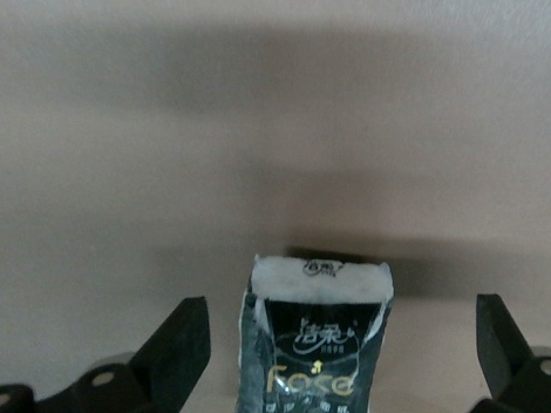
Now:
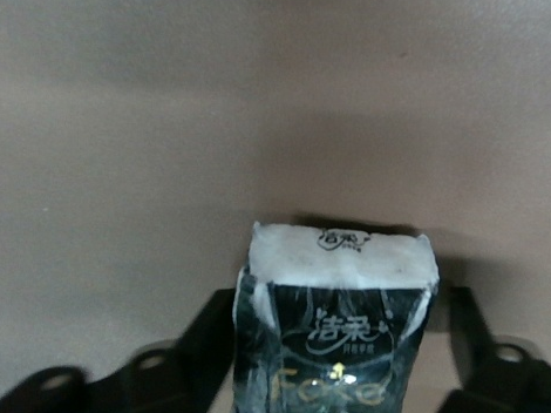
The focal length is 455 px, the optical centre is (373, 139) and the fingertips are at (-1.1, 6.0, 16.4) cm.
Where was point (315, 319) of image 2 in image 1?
[300, 326]
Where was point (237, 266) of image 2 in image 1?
[240, 290]
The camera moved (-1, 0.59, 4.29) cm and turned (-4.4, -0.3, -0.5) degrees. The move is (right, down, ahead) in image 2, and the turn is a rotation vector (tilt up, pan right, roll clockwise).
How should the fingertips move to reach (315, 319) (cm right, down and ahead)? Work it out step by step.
In image 1: (300, 326)
Lens distortion: small
Without the rotation = (300, 326) rotated by (4.4, 0.3, 0.5) degrees = (303, 286)
Disparity in y = 286 − 319 = -33 px
Pixels from centre = 286 − 139 = 147 px
Depth = (focal length × move down − pixels from centre × move ahead) ÷ disparity = (455 × 0.59 − 147 × 4.29) ÷ (-33) = (268.45 − 630.63) ÷ (-33) = -362.18 ÷ (-33) = 11.0 cm
Right of the camera = (x − centre x) × depth ÷ focal length = (315 − 373) × 11.0 ÷ 455 = -1.4 cm
Down from the camera = (y − centre y) × depth ÷ focal length = (319 − 139) × 11.0 ÷ 455 = 4.4 cm
From the fingertips = (right, down, depth) − fingertips = (-1.4, 4.4, 11.0) − (-1.1, 6.0, 16.4) = (-0.3, -1.6, -5.4) cm
Between the fingers? no
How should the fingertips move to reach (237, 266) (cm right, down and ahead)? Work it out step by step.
In image 1: (240, 290)
Lens distortion: small
Without the rotation = (240, 290) rotated by (4.4, 0.3, 0.5) degrees = (244, 251)
Disparity in y = 251 − 266 = -15 px
Pixels from centre = 251 − 139 = 112 px
Depth = (focal length × move down − pixels from centre × move ahead) ÷ disparity = (455 × 0.59 − 112 × 4.29) ÷ (-15) = (268.45 − 480.48) ÷ (-15) = -212.03 ÷ (-15) = 14.1 cm
Right of the camera = (x − centre x) × depth ÷ focal length = (237 − 373) × 14.1 ÷ 455 = -4.2 cm
Down from the camera = (y − centre y) × depth ÷ focal length = (266 − 139) × 14.1 ÷ 455 = 3.9 cm
From the fingertips = (right, down, depth) − fingertips = (-4.2, 3.9, 14.1) − (-1.1, 6.0, 16.4) = (-3.1, -2.1, -2.3) cm
Between the fingers? no
